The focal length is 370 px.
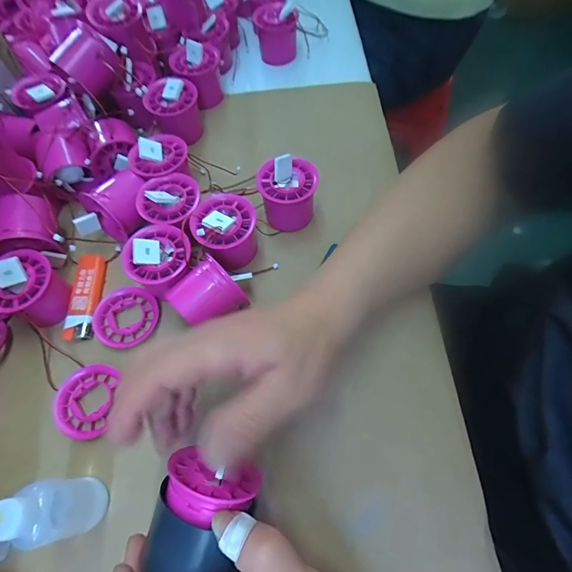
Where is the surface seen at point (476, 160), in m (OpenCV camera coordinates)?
(0.158, -0.104, 0.306)

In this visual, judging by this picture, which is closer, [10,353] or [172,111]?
[10,353]

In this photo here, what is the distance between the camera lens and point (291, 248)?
35.8cm

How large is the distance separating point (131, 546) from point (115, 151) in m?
0.33

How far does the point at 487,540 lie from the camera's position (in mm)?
251

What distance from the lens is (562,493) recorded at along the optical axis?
0.23 meters

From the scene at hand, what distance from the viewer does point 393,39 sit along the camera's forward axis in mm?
694

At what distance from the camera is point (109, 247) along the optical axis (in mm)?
361

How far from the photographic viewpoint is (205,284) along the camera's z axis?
0.942ft

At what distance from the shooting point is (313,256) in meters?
0.35

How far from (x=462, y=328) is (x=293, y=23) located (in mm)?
412

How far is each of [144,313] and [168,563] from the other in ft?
0.62

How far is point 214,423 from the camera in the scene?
183 mm

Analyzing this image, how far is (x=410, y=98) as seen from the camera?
32.45 inches

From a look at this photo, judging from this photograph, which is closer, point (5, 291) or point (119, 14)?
point (5, 291)

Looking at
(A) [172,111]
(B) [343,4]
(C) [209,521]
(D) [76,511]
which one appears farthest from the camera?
(B) [343,4]

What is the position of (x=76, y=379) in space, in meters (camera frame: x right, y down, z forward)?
(-0.173, 0.077, 0.304)

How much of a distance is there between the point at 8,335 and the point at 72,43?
285 mm

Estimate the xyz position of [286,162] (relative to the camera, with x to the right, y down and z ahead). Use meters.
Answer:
(0.000, -0.112, 0.334)

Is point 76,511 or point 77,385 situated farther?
point 77,385

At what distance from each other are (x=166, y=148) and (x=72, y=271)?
15.1cm

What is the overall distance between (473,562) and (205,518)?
0.18 m

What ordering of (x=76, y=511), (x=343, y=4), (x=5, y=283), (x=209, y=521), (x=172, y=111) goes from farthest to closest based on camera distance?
(x=343, y=4) > (x=172, y=111) > (x=5, y=283) > (x=76, y=511) > (x=209, y=521)
